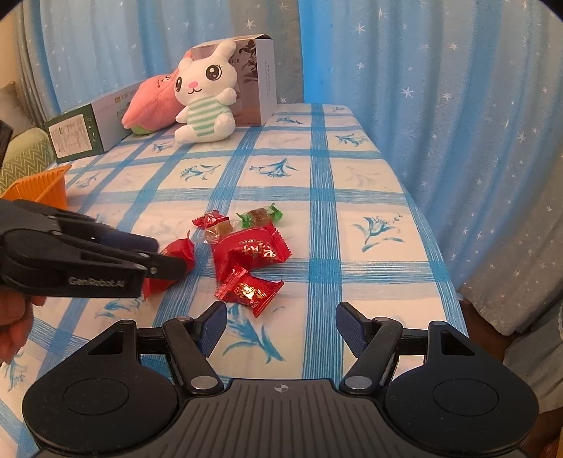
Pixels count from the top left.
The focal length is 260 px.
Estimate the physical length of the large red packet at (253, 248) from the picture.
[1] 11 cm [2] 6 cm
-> 2
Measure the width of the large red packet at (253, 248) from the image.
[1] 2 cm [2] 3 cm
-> 2
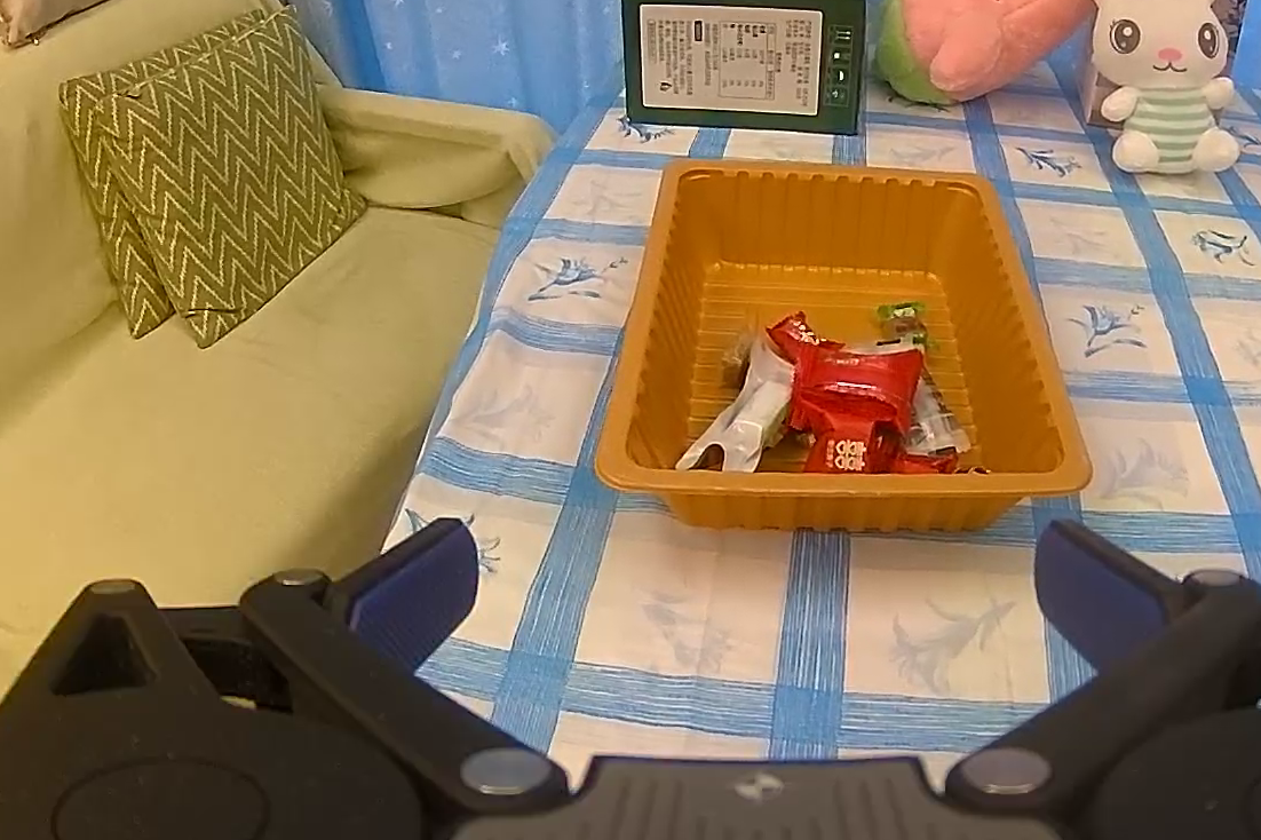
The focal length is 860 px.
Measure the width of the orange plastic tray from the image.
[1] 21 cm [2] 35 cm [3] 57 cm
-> 1
